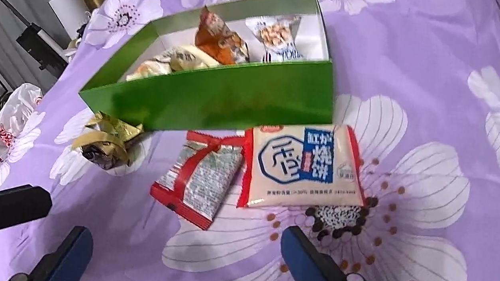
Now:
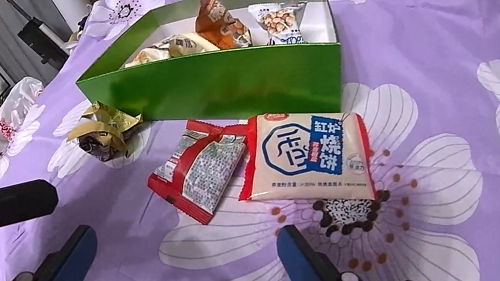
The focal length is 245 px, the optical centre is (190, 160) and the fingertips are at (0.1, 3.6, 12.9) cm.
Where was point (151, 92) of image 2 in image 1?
[152, 104]
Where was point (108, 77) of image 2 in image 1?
[111, 89]
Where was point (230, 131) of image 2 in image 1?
[228, 142]
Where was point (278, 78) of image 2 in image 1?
[274, 92]
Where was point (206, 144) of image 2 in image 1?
[205, 154]
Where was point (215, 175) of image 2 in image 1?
[214, 184]
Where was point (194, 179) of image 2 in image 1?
[194, 187]
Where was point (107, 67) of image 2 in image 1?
[108, 76]
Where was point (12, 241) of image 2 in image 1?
[16, 246]
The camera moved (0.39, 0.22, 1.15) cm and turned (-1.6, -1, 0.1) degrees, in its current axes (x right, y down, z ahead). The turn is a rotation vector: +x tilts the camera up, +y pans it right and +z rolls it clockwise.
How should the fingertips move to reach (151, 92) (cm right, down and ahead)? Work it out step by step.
Match in image 1: (152, 104)
Lens distortion: small
Corrected for the turn = (152, 104) rotated by (1.6, 1, -0.1) degrees = (156, 97)
Parallax in x = 156 - 151 = 5 px, too small to triangulate
Depth ~ 22.6 cm
Right of the camera ~ -3.7 cm
Down from the camera ~ -6.5 cm
Offset = (right, down, depth) - fingertips = (-3.7, -6.5, 22.6) - (0.1, 3.6, 12.9) = (-3.8, -10.1, 9.7) cm
Between the fingers? no
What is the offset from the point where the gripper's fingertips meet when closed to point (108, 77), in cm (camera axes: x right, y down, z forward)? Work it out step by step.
Match in image 1: (111, 89)
Lens distortion: small
Corrected for the turn = (111, 89) rotated by (1.6, 1, -0.1) degrees = (115, 82)
Parallax in x = 115 - 108 = 7 px, too small to triangulate
Depth ~ 22.6 cm
Right of the camera ~ -8.1 cm
Down from the camera ~ -8.3 cm
Offset = (right, down, depth) - fingertips = (-8.1, -8.3, 22.6) - (0.1, 3.6, 12.9) = (-8.2, -11.9, 9.7) cm
Between the fingers? no
